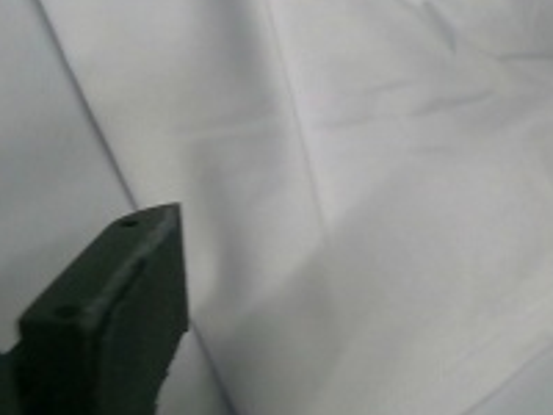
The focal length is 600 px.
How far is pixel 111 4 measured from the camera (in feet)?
0.61

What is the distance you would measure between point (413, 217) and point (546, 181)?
6.2 centimetres

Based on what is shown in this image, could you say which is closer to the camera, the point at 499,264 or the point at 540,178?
the point at 499,264

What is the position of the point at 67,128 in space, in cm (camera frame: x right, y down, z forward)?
(-5.5, -2.1, 16.6)

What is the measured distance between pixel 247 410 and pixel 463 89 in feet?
0.45

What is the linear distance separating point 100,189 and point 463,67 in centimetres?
13.9

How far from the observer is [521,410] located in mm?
169

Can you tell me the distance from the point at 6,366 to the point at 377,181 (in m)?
0.14

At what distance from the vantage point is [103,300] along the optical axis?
7.3 cm

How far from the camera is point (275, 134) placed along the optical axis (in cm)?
18.4

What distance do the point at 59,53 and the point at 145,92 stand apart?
2.6 centimetres

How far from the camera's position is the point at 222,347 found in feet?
0.50

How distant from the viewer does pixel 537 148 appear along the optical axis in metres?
0.22

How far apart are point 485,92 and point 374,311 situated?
10.2 cm

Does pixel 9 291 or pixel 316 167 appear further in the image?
pixel 316 167

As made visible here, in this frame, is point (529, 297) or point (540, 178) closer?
point (529, 297)

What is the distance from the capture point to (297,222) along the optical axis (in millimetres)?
174

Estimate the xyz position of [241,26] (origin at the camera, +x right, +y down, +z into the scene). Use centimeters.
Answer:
(-1.1, -5.9, 19.7)

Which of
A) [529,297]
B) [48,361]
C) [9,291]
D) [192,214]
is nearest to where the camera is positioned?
[48,361]

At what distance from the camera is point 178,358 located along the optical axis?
5.86 inches

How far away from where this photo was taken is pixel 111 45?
7.09 inches

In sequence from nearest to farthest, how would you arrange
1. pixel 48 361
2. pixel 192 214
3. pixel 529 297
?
pixel 48 361 → pixel 192 214 → pixel 529 297

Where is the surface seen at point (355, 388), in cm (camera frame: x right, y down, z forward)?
(2.1, 4.8, 15.8)
